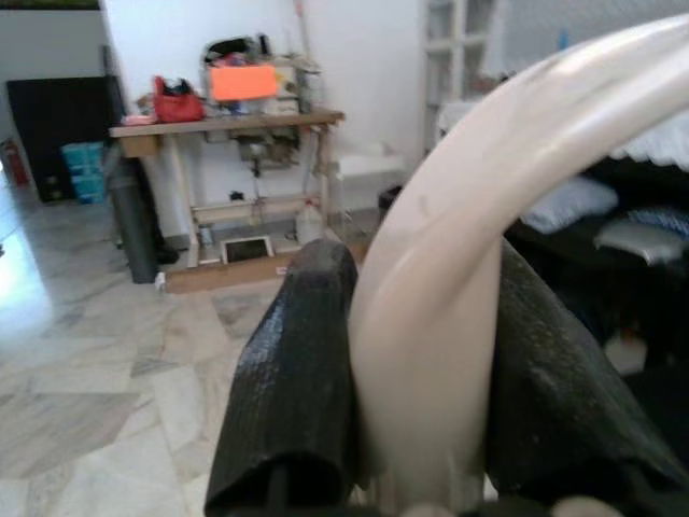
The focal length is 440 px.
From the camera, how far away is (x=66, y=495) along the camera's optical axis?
95.0 cm

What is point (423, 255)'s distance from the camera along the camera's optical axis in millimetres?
70

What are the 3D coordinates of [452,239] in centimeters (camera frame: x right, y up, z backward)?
(1.8, 0.2, -7.2)

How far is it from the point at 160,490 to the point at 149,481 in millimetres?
41

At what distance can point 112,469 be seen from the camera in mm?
1004

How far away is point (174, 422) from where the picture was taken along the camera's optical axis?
3.691 feet

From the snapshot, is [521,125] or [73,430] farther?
[73,430]

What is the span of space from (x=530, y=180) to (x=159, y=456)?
1.177m

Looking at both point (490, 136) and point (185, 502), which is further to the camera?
point (185, 502)

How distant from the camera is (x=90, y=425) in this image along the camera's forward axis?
3.683 ft

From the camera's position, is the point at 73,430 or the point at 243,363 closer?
the point at 243,363

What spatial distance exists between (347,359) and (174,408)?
1269mm

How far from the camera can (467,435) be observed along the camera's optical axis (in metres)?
0.062

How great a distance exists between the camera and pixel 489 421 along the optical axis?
0.061 m

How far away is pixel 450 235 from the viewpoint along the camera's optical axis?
0.238ft

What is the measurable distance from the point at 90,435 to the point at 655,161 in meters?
1.490

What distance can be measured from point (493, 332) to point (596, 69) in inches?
1.76

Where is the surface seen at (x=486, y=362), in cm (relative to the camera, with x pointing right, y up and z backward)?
(2.0, -1.6, -6.1)

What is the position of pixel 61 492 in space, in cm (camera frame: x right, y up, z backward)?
(-62.3, -53.0, -95.5)

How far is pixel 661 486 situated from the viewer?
2.31 inches

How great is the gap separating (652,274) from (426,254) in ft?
3.517
